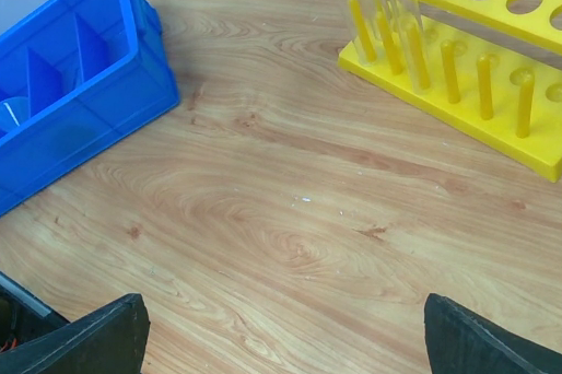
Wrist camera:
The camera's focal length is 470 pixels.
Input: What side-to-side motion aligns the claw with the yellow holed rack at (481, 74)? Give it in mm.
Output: 143 millimetres right
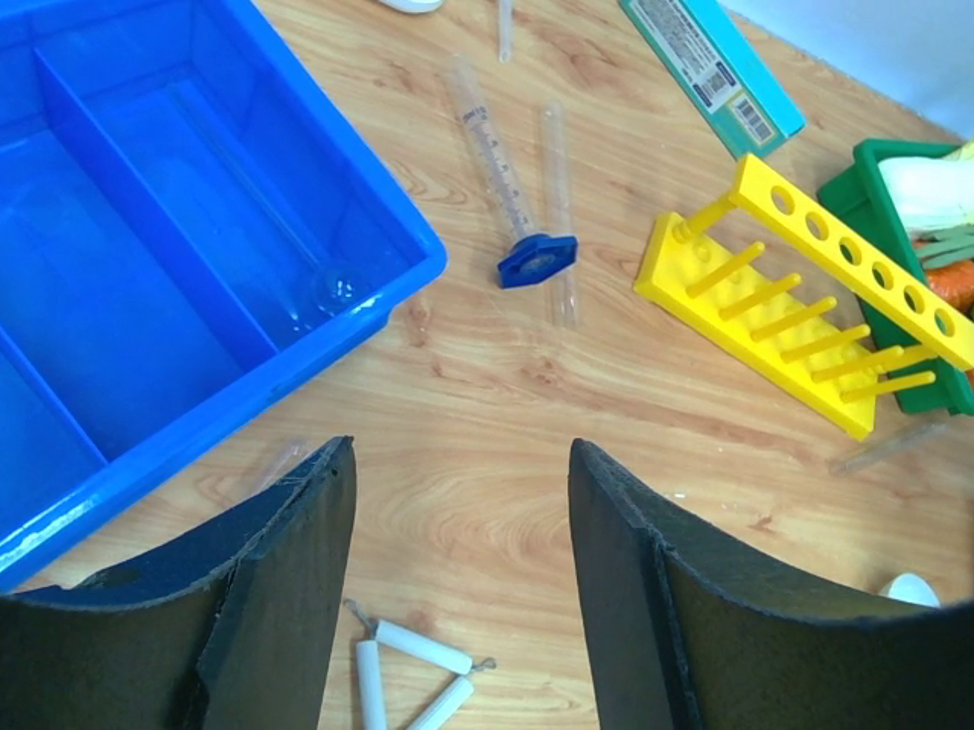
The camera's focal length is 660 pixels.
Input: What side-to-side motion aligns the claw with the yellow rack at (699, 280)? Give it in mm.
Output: 167 millimetres right
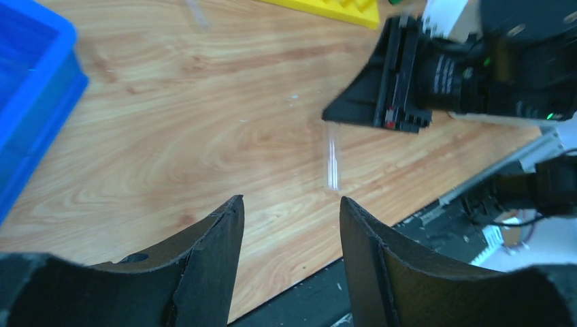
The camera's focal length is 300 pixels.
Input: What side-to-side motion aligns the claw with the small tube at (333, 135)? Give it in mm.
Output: 54 millimetres right
